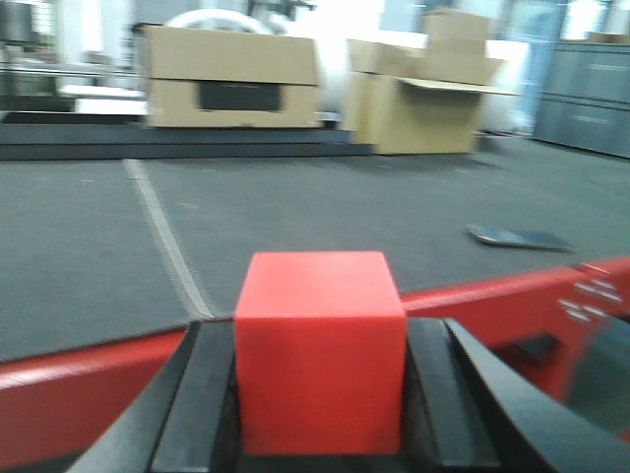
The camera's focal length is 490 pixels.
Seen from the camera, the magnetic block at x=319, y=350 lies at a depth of 96 mm.
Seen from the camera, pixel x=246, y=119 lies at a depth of 1465 mm.
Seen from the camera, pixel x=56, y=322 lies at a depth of 573 mm.
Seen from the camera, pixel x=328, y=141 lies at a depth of 1635 mm.
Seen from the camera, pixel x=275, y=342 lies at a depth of 95 mm.
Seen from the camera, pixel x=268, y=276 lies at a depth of 109 mm.
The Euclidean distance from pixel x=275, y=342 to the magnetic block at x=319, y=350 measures 9 mm.
